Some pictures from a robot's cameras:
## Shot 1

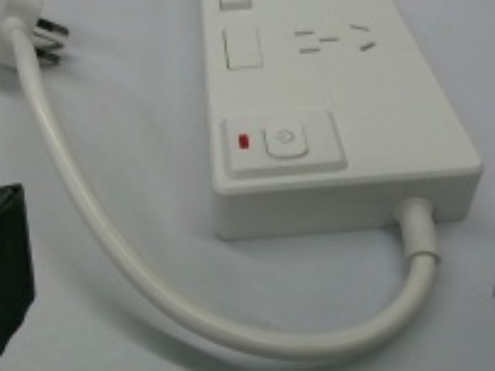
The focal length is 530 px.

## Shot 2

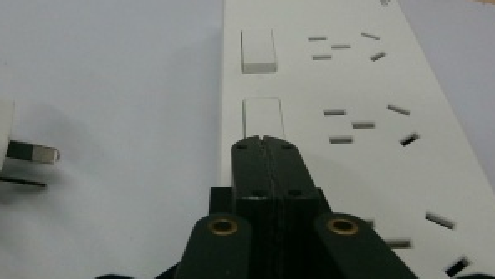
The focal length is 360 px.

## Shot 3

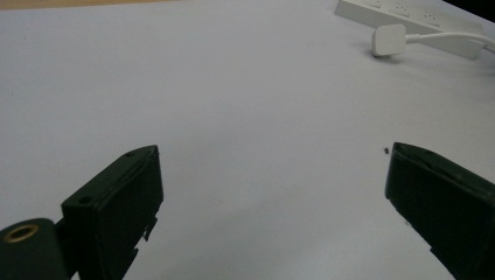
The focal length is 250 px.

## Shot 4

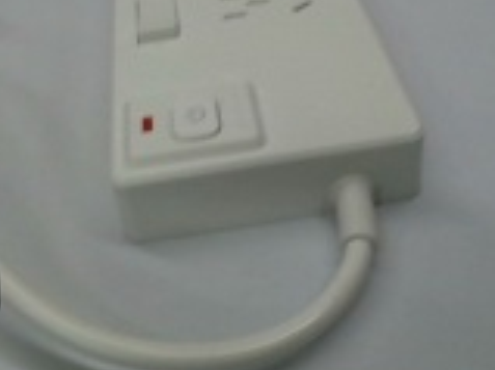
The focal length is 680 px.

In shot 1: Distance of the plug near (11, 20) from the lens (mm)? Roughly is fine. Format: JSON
{"answer_mm": 223}
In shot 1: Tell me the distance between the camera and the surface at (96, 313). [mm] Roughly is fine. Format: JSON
{"answer_mm": 162}
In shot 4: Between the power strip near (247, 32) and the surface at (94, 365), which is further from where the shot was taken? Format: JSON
{"answer": "power strip near (247, 32)"}
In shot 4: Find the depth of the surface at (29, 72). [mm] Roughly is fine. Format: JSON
{"answer_mm": 256}
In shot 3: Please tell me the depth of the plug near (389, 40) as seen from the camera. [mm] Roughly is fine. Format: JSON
{"answer_mm": 318}
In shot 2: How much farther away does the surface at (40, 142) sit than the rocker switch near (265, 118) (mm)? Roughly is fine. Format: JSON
{"answer_mm": 25}
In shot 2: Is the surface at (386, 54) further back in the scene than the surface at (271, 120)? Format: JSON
{"answer": true}
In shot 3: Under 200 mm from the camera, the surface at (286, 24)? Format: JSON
{"answer": false}
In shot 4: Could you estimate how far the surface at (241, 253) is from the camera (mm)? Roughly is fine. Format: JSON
{"answer_mm": 189}
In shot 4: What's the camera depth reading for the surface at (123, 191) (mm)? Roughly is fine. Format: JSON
{"answer_mm": 181}
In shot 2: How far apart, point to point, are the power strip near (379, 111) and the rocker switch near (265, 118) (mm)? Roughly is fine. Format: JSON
{"answer_mm": 41}
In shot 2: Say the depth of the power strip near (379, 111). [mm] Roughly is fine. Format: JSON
{"answer_mm": 135}
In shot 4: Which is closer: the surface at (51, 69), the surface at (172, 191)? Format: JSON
{"answer": "surface at (172, 191)"}
